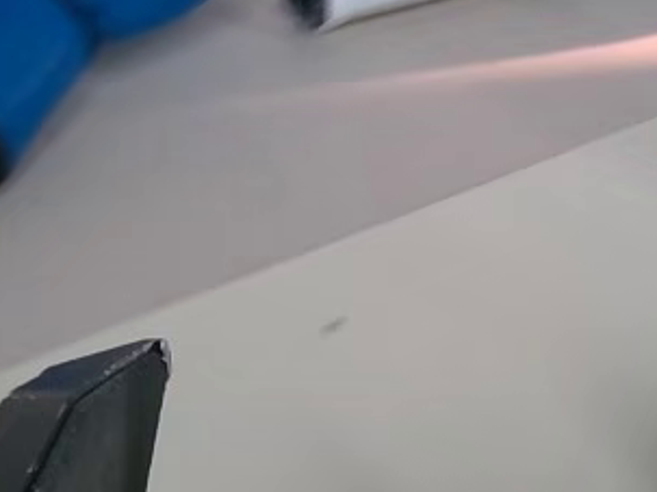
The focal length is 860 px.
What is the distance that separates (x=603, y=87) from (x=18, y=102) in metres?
0.210

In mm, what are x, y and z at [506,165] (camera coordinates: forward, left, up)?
(276, -58, 26)

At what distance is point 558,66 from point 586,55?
1.8 centimetres

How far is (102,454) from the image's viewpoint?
8.2 centimetres

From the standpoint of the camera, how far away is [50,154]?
0.826ft

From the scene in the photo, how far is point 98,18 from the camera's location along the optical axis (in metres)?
0.284

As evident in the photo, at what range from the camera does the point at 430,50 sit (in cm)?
34.1

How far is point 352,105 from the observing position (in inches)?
11.74

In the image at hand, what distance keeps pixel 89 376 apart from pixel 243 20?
284 mm

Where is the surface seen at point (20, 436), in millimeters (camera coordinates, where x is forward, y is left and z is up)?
(73, 26, -16)

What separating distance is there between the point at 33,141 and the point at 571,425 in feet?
0.562

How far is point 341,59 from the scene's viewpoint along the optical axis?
12.90 inches

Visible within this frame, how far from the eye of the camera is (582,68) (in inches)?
13.40

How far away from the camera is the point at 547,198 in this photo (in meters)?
0.262

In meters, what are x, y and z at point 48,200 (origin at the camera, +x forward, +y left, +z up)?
(0.236, 0.074, 0.012)

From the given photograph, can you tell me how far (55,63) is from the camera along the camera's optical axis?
260 mm
